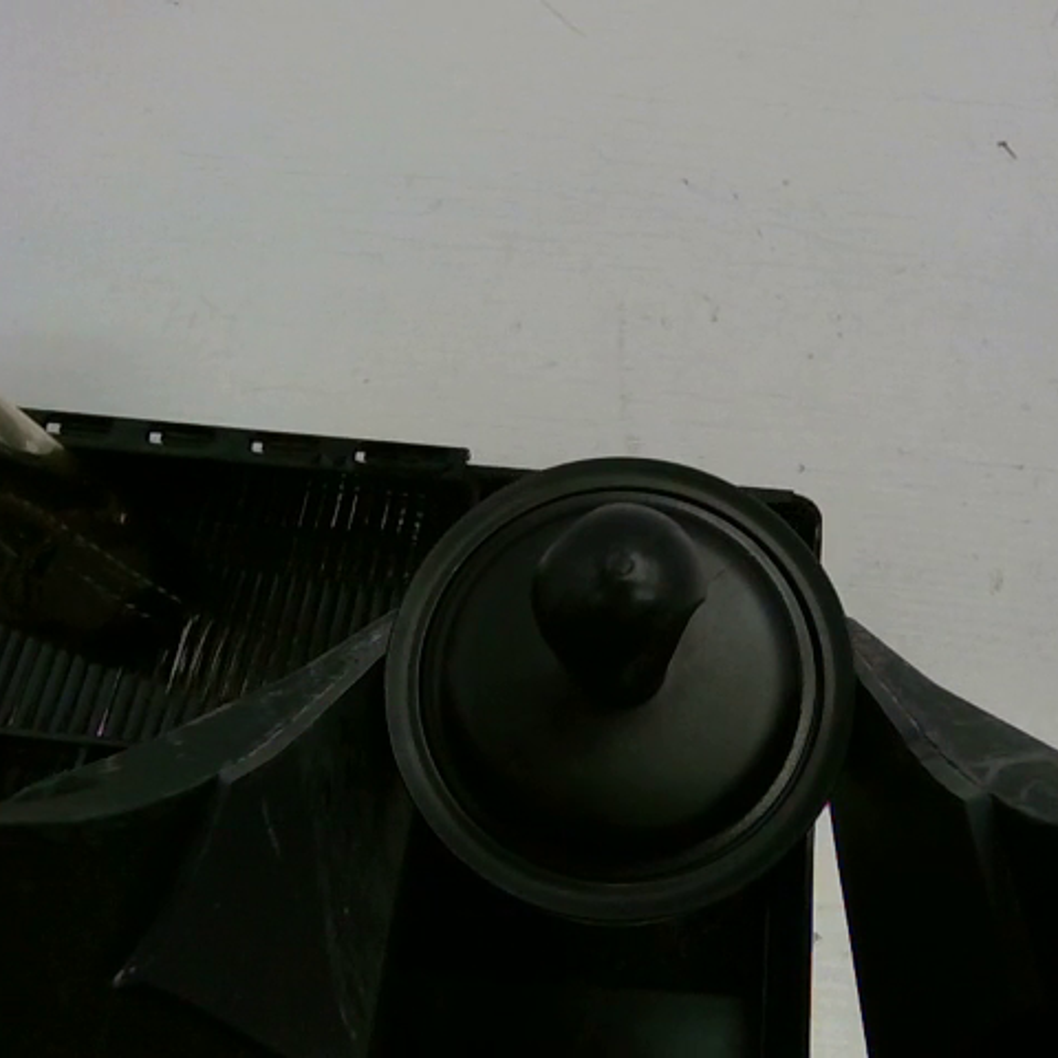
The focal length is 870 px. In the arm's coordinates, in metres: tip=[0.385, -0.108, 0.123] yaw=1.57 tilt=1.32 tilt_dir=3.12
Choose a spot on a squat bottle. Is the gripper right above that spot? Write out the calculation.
Squat bottle: at (452, 728)
Going straight down, the gripper lands at: (624, 634)
Offset right in the picture ≈ -0.021 m
Offset up in the picture ≈ -0.025 m
Picture right, in the arm's axes = (cos(yaw), sin(yaw)) = (cos(1.57), sin(1.57)) = (0.001, 1.000)
Picture up, in the arm's axes = (-sin(yaw), cos(yaw)) = (-1.000, 0.001)
Move = offset right * picture right + offset up * picture up = -0.021 * (0.001, 1.000) + (-0.025) * (-1.000, 0.001) = (0.025, -0.021) m
Goal = tip + move = (0.385, -0.108) + (0.025, -0.021) = (0.410, -0.129) m
Distance to move = sqrt(0.025^2 + (-0.021)^2) = 0.033 m
Lined up (within 0.02 m)? 0.033 >= 0.02, so no
